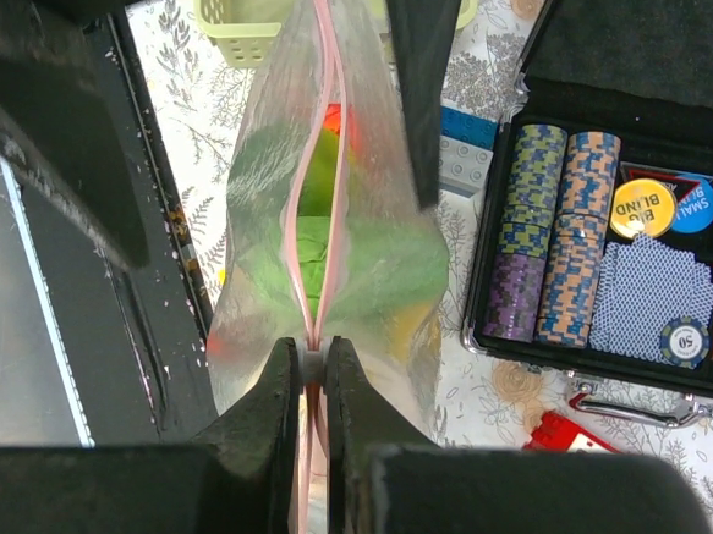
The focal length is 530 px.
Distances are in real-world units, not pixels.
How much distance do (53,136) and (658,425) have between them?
495 millimetres

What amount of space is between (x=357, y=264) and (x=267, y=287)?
2.7 centimetres

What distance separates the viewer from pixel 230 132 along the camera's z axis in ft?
1.536

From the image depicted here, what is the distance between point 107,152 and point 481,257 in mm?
331

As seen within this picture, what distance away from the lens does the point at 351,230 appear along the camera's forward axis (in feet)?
0.502

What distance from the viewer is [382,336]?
0.165m

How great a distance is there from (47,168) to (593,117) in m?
0.423

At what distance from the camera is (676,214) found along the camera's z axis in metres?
0.453

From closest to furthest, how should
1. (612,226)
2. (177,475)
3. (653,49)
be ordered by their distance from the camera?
(177,475) < (653,49) < (612,226)

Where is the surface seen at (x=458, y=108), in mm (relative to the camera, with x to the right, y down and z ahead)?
(89, -140, 480)

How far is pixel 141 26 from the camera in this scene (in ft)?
1.549

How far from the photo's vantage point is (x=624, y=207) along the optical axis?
459 millimetres

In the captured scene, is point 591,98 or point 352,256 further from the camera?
point 591,98

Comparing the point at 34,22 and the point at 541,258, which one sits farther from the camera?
the point at 541,258

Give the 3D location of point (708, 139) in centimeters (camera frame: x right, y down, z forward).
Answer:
(28.3, -10.2, 44.8)

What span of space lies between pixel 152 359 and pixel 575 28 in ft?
1.401

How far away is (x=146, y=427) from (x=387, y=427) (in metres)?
0.419

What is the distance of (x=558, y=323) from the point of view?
424 millimetres

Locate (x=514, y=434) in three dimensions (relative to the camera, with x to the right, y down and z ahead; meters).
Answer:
(0.135, 0.144, 0.459)

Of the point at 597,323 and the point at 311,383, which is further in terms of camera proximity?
the point at 597,323

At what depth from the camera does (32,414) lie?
1.439 feet

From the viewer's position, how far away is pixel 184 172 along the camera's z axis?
463 millimetres

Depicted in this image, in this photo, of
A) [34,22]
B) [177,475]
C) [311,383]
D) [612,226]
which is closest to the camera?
[177,475]
